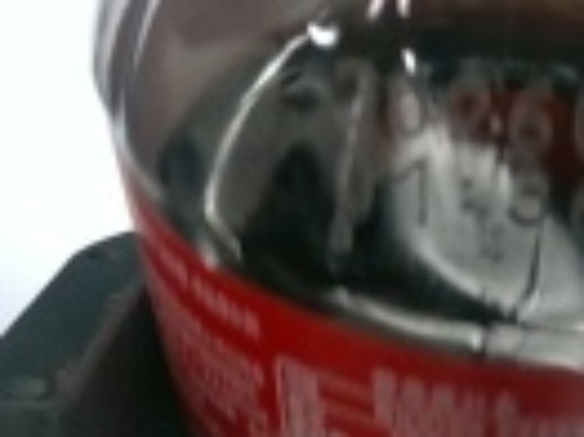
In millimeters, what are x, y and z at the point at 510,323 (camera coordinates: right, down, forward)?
(13, 6, 56)

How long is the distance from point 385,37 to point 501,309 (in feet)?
0.059

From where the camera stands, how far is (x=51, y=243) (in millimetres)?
258

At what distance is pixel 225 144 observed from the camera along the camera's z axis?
0.061m

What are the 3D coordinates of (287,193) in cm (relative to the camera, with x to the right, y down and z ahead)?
(0.0, -0.1, 5.9)

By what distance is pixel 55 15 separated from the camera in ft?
1.040

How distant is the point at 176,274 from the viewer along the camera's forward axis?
0.066 m

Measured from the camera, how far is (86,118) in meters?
0.286

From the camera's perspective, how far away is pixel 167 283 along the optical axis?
0.069 metres

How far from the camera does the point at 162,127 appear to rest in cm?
6.4

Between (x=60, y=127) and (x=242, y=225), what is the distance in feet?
0.767

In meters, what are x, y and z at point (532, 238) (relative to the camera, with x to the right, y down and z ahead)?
(0.014, 0.001, 0.056)

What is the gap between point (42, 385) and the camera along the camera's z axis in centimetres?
7.3

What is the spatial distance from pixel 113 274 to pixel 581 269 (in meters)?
0.048

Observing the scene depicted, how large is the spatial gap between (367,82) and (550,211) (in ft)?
0.044

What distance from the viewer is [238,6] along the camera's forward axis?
0.063 metres
